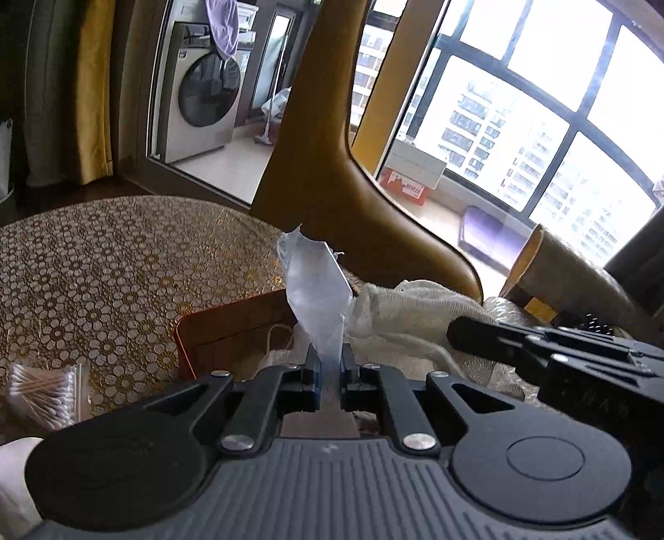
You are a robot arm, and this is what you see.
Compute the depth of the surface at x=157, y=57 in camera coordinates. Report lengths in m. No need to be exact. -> ~0.94 metres.
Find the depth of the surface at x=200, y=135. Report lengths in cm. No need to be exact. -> ~159 centimetres.
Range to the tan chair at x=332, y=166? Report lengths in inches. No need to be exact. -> ~26 inches.
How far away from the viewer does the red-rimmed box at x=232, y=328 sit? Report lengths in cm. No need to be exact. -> ~27 centimetres.
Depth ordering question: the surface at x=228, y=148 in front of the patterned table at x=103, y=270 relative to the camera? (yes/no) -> No.
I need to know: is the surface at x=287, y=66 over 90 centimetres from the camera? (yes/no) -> Yes.
